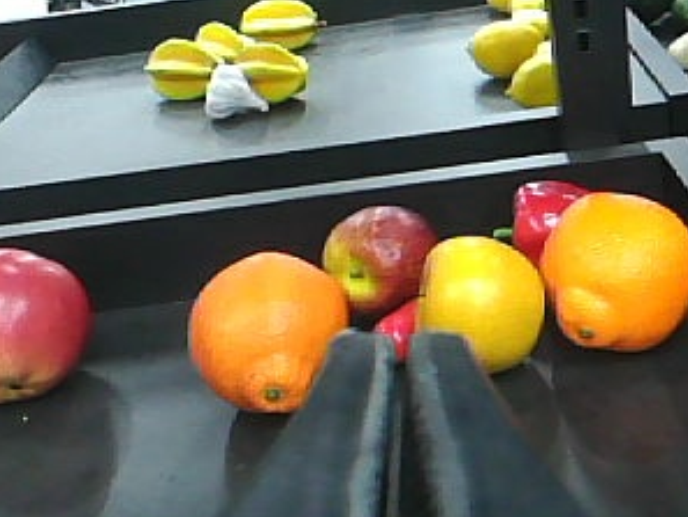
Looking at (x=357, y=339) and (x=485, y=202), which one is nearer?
(x=357, y=339)

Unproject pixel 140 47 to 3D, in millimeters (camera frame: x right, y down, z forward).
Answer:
(-288, -299, 1620)

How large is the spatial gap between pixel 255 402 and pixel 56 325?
0.149 metres

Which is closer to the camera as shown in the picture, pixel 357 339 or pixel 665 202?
pixel 357 339

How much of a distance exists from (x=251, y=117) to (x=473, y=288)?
0.648m

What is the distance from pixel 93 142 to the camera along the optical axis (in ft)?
4.181

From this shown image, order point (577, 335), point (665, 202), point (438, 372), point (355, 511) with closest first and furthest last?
point (355, 511) < point (438, 372) < point (577, 335) < point (665, 202)

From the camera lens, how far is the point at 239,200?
2.756 feet

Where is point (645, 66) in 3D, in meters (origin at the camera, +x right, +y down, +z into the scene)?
(0.266, -0.169, 0.987)

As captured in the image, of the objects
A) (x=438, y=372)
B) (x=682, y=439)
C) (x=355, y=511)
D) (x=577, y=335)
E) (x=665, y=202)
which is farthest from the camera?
(x=665, y=202)

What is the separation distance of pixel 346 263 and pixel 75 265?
222 mm

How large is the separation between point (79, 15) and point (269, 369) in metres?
1.026

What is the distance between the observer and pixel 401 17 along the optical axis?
1.568m

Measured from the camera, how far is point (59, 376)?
757 mm

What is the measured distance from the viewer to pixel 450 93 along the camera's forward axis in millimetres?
1231

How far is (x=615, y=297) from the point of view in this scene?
658mm

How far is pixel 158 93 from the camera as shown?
1412mm

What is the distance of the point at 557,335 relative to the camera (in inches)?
28.35

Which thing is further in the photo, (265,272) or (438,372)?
(265,272)

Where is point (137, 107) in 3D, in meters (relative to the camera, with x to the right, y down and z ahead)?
(-0.245, -0.180, 1.372)

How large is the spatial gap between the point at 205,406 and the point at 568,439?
22.9 centimetres

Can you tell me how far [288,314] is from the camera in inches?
26.45

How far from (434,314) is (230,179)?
32.0 cm
